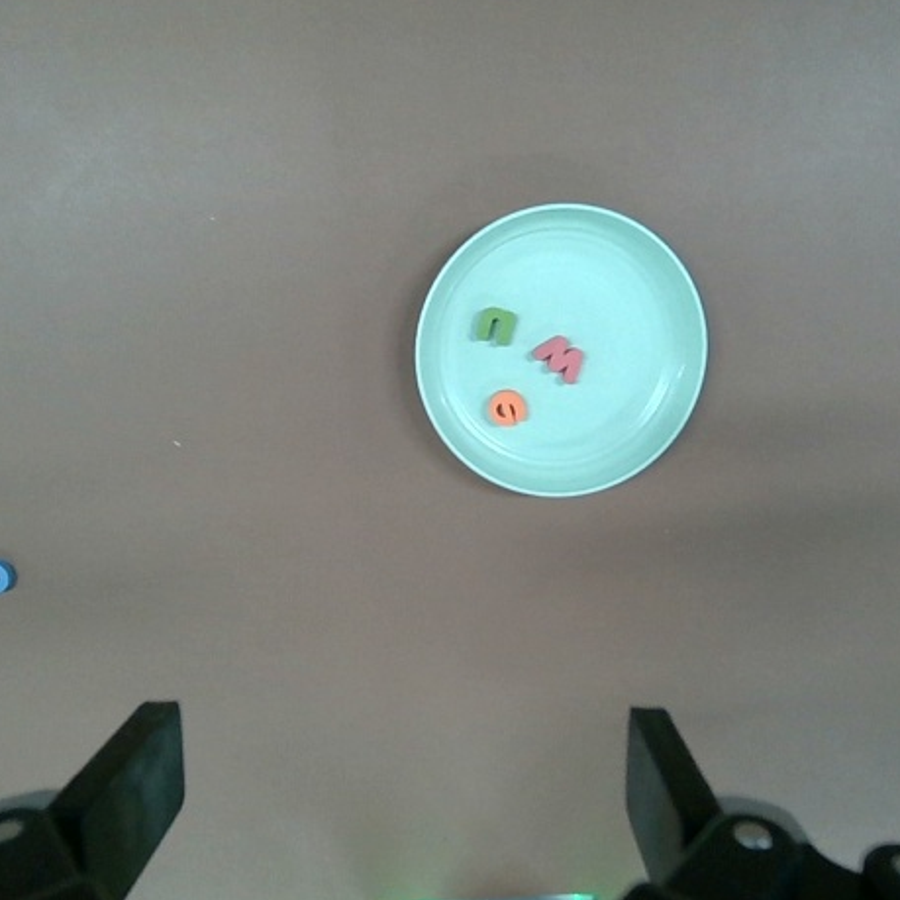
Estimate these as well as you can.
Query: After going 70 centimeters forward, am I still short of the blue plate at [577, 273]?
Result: No.
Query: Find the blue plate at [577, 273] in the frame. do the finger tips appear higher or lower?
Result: In the frame, the finger tips appear lower than the blue plate at [577, 273].
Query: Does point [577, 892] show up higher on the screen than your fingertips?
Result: No.
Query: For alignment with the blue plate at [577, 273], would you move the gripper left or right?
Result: Confirmed: right.
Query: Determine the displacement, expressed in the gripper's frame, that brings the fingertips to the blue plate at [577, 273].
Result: It's 9.3 centimeters right, 13.7 centimeters up and 37.2 centimeters forward in the gripper's frame.
